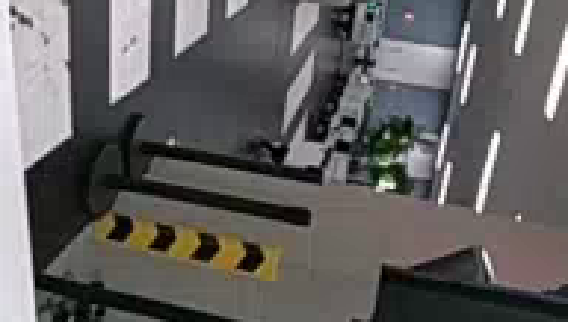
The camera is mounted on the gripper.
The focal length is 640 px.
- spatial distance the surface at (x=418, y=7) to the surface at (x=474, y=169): 6.2 metres
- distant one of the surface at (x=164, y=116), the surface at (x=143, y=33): the surface at (x=164, y=116)
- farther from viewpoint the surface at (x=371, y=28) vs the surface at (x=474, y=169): the surface at (x=371, y=28)
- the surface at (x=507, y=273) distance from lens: 2.7 metres
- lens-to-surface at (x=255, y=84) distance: 5.5 metres
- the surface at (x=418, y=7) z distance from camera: 15.1 metres
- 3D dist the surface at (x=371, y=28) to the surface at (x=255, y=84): 10.0 metres
